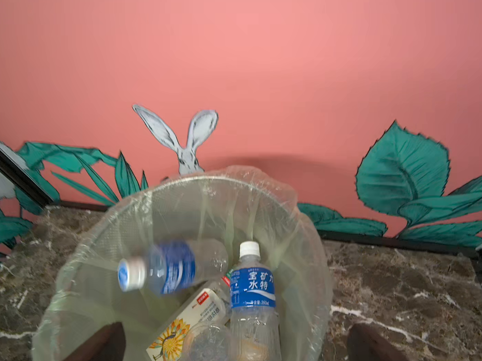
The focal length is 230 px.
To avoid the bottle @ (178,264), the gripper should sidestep right.
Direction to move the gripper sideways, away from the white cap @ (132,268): right.
